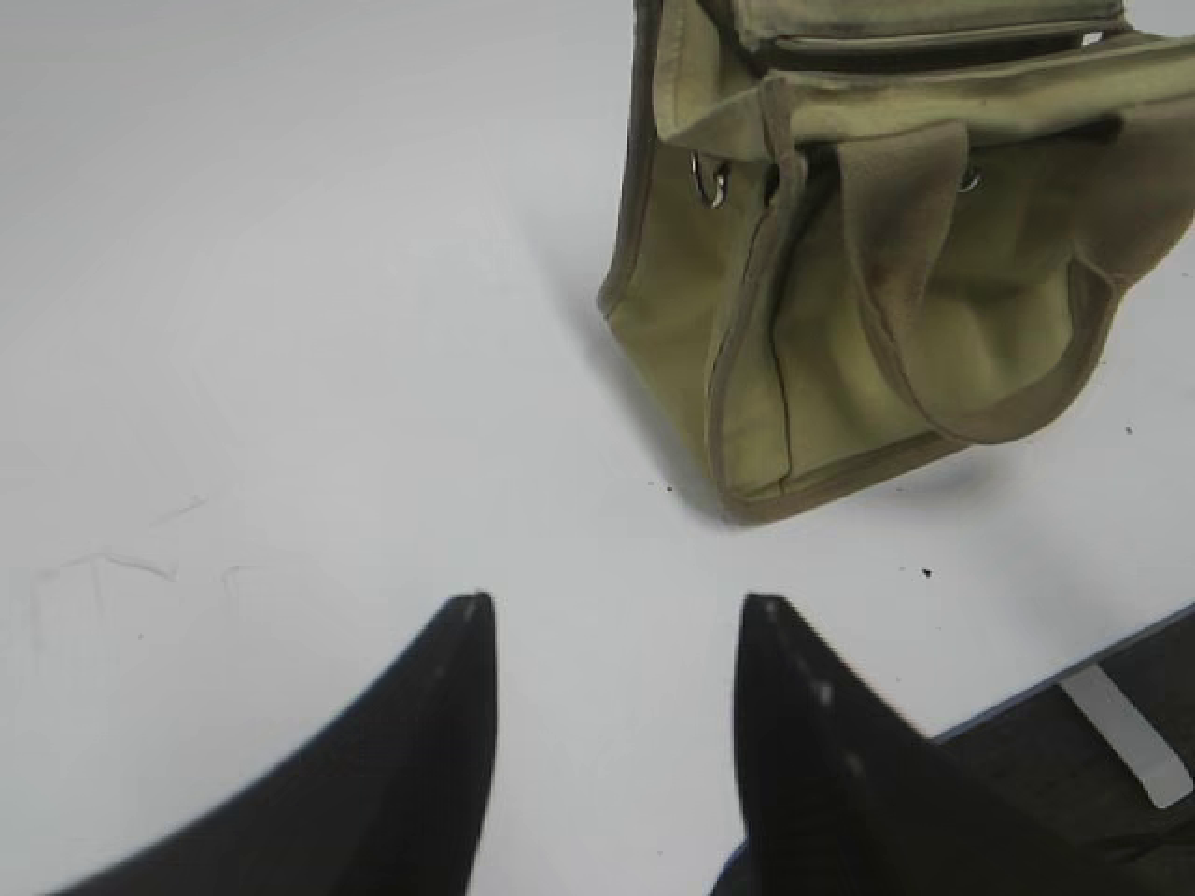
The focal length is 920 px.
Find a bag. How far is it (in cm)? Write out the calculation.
Position in the image: (841, 336)
Endpoints: (611, 262), (1158, 262)
Span in the image = 1158 - 611 = 547 px
True span ≈ 18.7 cm
Depth = focal length · true span / span in the image = 920 · 18.7 / 547 = 31.5 cm
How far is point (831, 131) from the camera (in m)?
0.240
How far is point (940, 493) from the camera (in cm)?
36.9
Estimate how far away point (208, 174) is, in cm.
48.2
